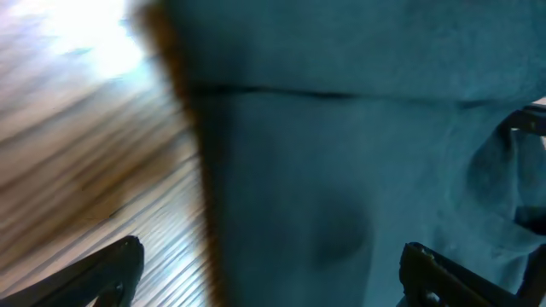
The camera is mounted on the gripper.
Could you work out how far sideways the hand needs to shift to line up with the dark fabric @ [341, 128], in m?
Probably 0.039 m to the right.
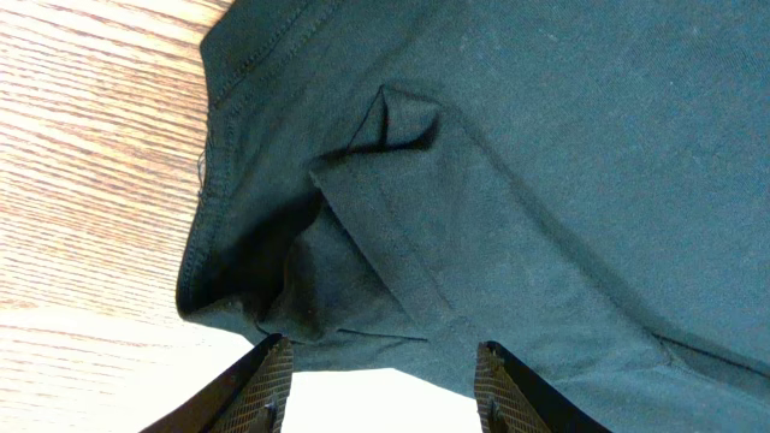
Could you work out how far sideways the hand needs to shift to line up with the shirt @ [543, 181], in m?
Probably 0.068 m to the right.
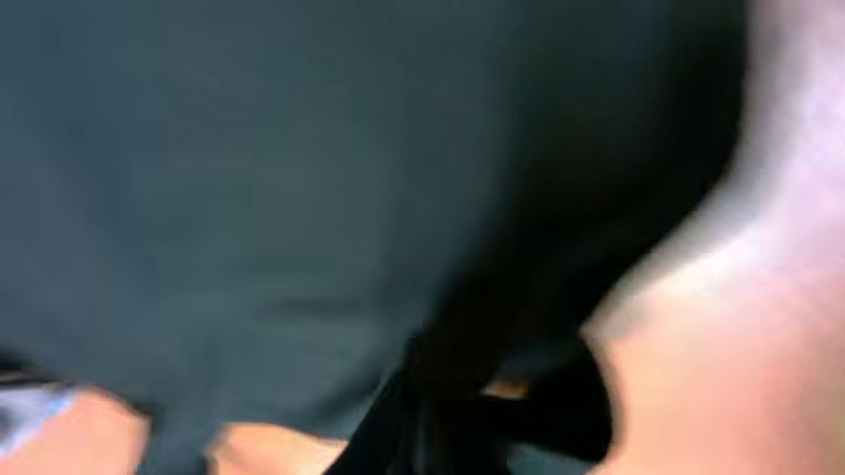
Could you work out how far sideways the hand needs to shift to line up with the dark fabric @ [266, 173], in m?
Probably 0.052 m to the left.
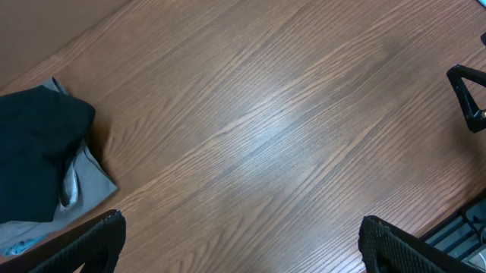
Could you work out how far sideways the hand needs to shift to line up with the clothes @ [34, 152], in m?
Probably 0.320 m to the left.
